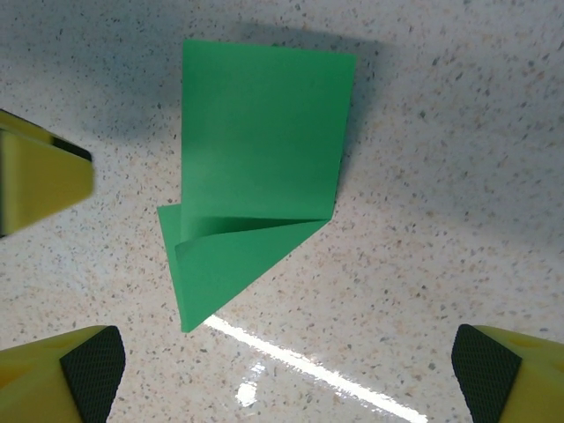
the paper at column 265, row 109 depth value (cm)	19.4
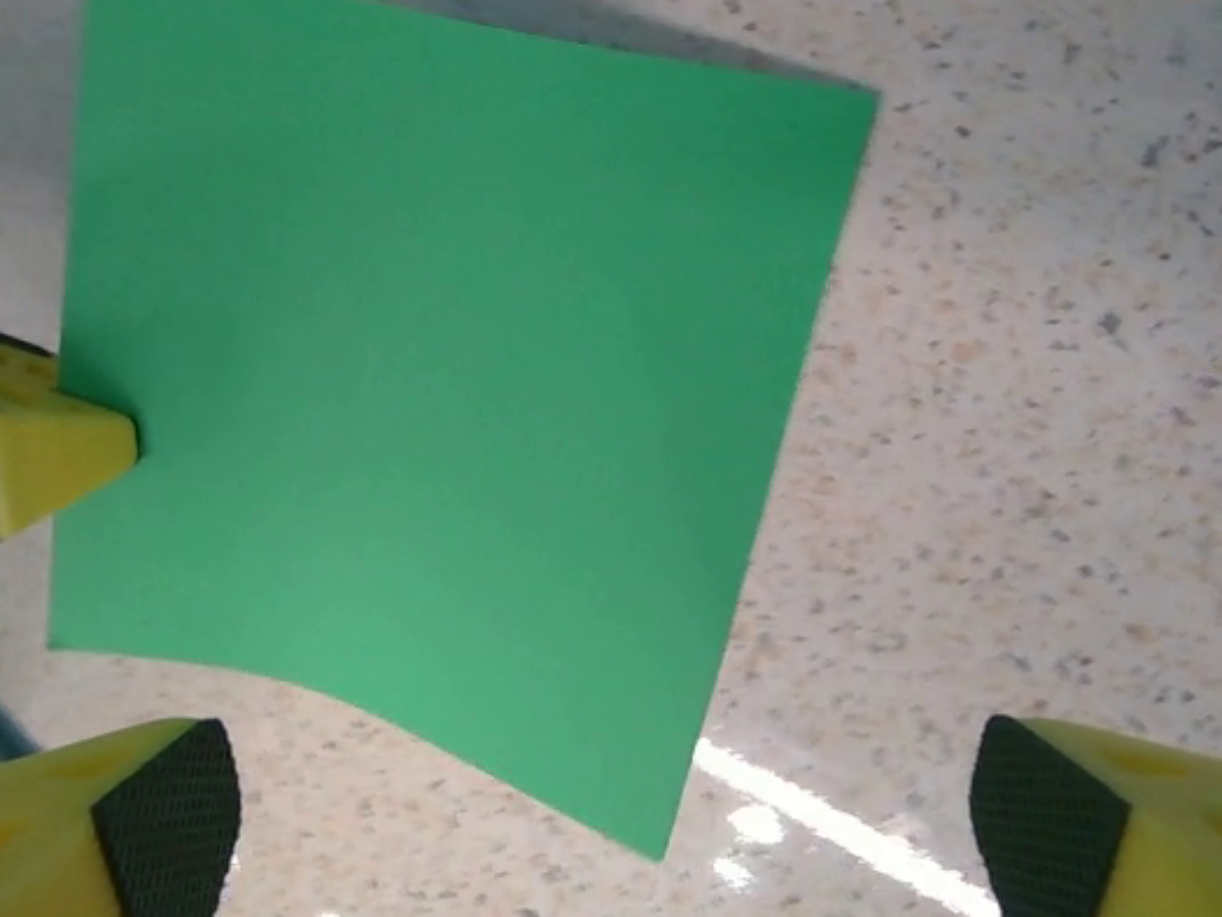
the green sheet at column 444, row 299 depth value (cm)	23.2
